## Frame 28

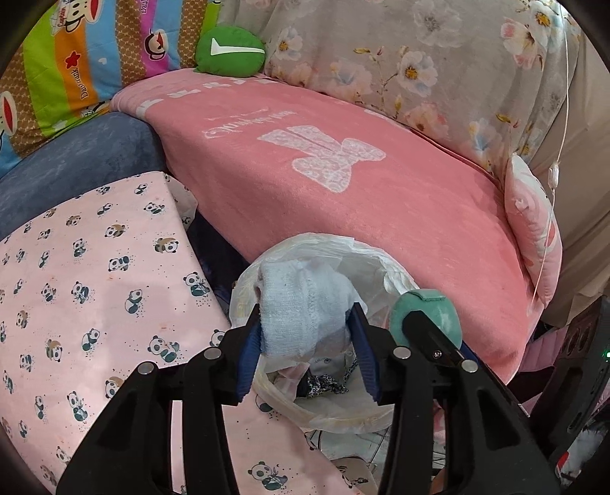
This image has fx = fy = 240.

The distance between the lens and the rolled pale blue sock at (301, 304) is 115 mm.
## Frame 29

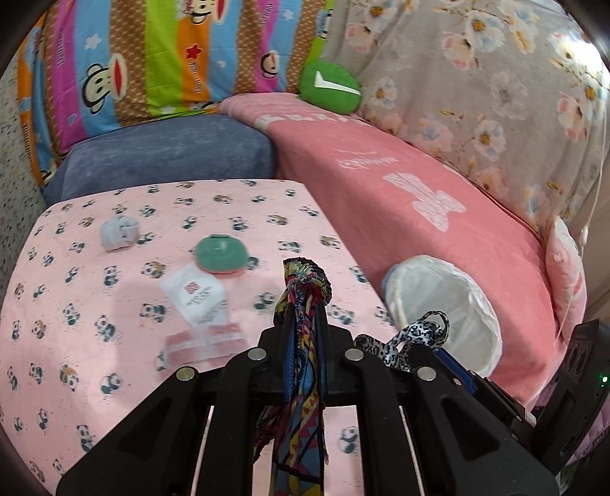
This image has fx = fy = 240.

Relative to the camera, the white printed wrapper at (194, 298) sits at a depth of 267 mm.
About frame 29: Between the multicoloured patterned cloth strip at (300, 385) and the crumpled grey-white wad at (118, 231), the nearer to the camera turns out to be the multicoloured patterned cloth strip.
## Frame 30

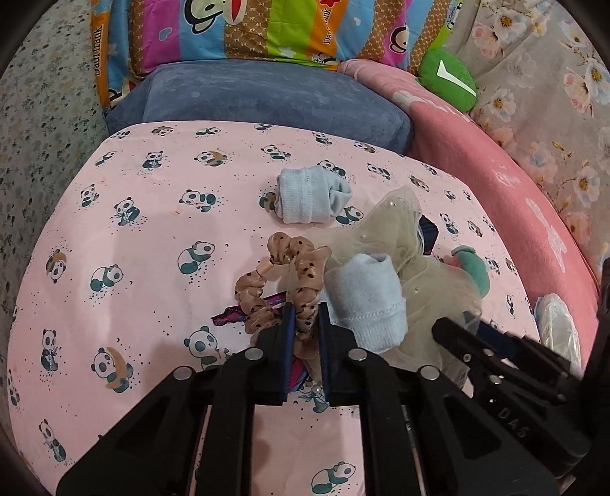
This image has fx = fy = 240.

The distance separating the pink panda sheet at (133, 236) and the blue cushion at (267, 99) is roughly 363 mm.
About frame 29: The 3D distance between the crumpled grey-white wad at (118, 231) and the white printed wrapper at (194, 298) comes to 163 mm.
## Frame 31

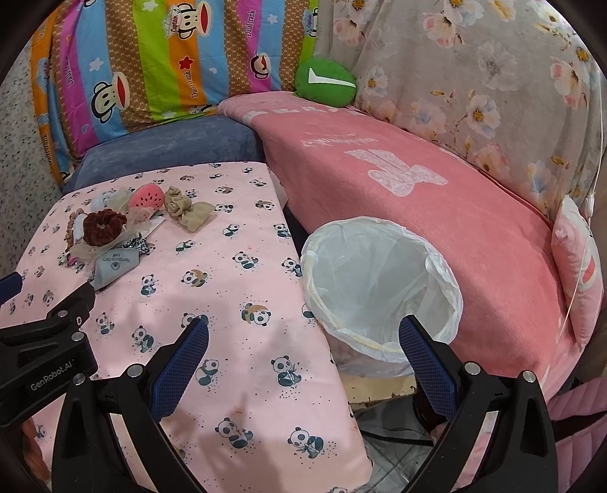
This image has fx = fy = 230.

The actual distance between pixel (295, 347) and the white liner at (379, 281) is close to 289 mm.
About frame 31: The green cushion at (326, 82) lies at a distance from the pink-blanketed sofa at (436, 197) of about 986 mm.
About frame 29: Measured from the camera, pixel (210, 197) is 419 mm away.
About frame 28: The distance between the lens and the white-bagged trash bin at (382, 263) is 323 mm.
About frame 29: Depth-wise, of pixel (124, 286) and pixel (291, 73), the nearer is pixel (124, 286).
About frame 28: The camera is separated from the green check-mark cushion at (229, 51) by 765 mm.
